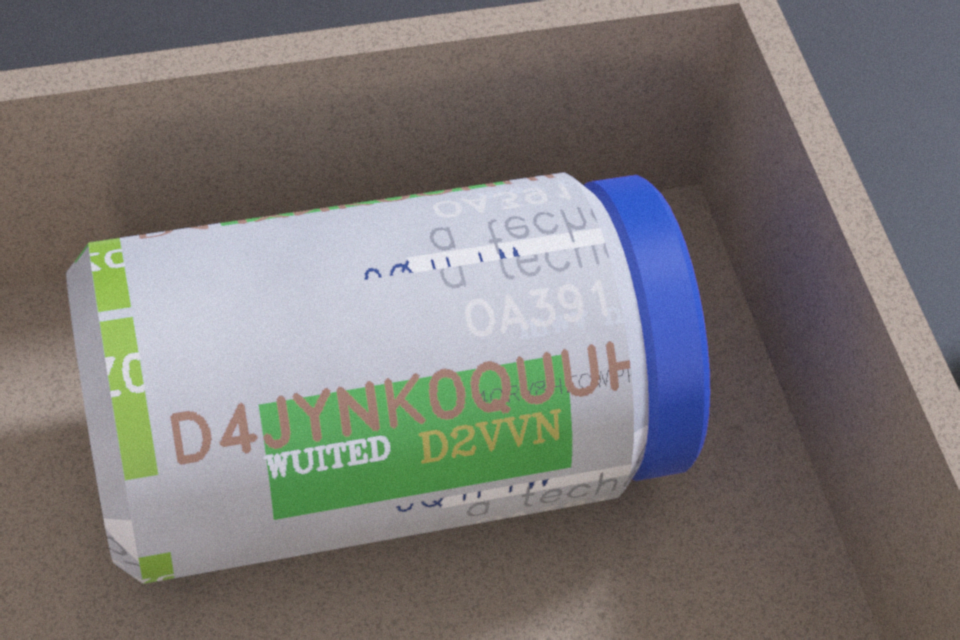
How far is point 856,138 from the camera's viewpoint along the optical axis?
571 millimetres

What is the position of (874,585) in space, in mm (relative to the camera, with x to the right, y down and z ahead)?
(97, 65, 466)

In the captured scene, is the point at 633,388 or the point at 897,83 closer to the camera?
the point at 633,388

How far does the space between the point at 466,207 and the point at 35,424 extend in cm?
13.3

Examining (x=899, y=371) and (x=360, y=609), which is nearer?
(x=899, y=371)

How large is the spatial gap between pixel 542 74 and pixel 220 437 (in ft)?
0.48

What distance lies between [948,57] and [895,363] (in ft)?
0.64

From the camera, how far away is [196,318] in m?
0.41

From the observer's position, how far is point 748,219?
1.690ft

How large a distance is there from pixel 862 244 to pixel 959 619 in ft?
0.30

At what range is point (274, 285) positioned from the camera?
42.1cm

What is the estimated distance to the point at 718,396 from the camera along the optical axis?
508 millimetres

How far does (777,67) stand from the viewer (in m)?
0.48

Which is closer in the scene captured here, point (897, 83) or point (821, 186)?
point (821, 186)

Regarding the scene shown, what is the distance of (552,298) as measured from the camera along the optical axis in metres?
0.43

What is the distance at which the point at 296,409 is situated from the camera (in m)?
0.41

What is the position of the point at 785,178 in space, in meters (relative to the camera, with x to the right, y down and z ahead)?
(0.078, -0.036, 0.482)

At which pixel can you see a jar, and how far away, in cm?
[385,369], 41.7 cm
